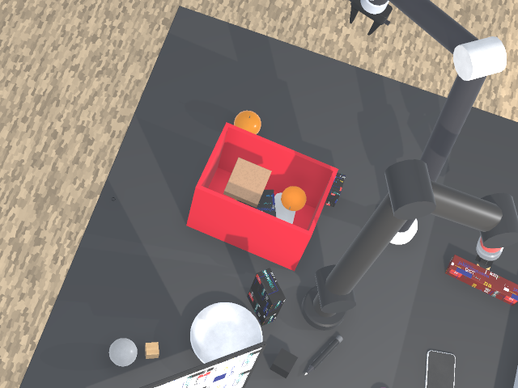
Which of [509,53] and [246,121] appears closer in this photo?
[246,121]

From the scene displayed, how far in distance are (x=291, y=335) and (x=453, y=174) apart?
0.668m

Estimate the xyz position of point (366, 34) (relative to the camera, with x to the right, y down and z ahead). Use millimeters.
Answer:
(391, -583, 4105)

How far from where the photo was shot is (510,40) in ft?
13.774

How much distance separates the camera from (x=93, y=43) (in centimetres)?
390.4

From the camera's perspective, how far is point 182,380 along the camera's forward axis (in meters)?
2.211

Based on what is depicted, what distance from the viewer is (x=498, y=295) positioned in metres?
2.912

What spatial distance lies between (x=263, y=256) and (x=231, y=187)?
0.713ft

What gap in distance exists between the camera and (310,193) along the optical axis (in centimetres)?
290.3

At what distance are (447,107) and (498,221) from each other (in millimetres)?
279

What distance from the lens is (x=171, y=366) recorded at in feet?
8.893

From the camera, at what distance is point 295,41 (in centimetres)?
404.2

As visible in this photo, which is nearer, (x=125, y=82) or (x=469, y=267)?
(x=469, y=267)

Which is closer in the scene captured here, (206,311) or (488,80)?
(206,311)

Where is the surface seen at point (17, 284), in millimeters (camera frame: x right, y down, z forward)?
(-746, 281, 3474)

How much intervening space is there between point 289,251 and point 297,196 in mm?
139

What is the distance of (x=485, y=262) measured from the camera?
257.8 centimetres
